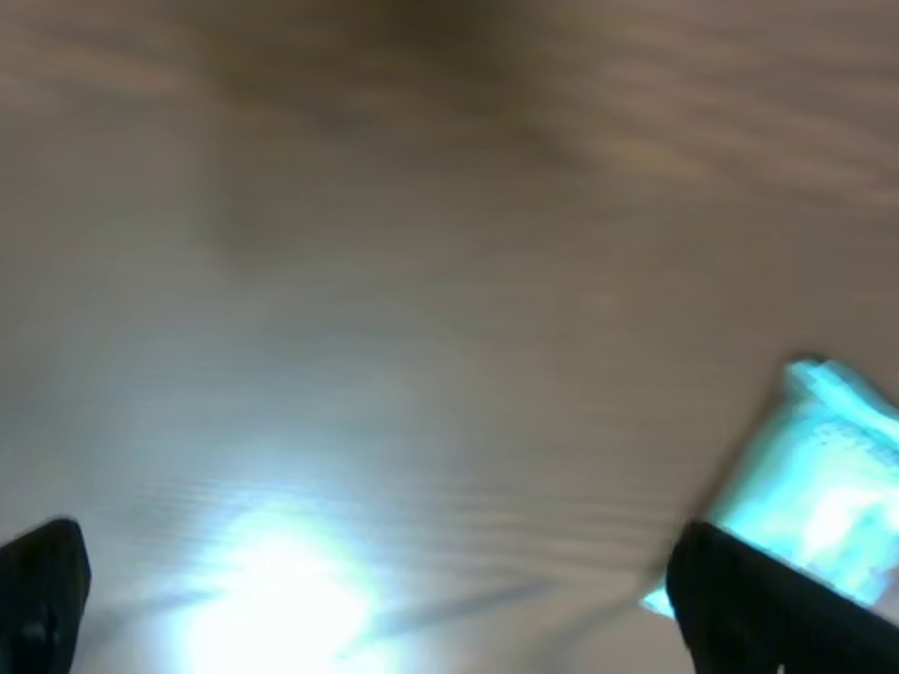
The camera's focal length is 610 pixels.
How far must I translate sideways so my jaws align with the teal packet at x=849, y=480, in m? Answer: 0.212 meters to the right.
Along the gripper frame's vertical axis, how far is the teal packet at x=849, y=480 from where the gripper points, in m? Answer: 0.104 meters down.
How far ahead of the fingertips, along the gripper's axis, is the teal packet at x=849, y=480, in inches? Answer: 5.7 inches.
